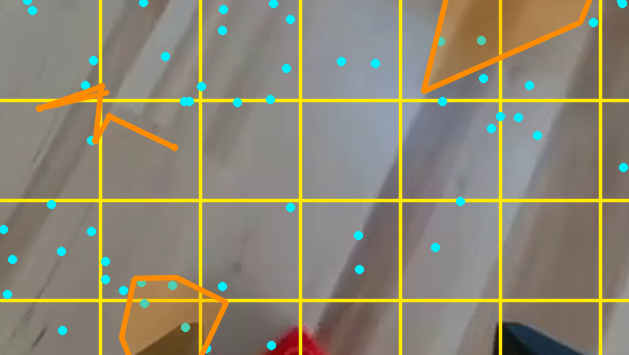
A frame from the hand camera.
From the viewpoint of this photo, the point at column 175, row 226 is 7.5 inches away.
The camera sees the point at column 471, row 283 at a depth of 8.0 inches.
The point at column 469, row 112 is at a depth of 8.4 inches.
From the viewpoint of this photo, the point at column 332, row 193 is 7.9 inches away.
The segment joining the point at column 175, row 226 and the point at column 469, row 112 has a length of 4.0 inches.
